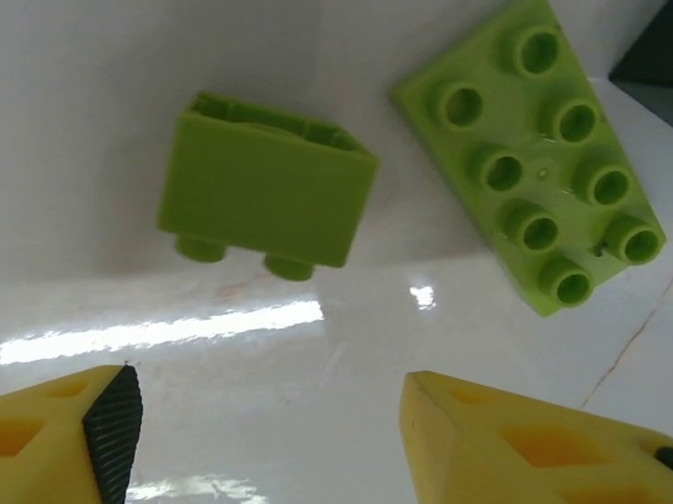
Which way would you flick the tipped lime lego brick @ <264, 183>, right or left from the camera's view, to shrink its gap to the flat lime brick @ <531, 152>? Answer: right
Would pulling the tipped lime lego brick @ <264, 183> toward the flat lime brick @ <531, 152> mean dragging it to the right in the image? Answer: yes
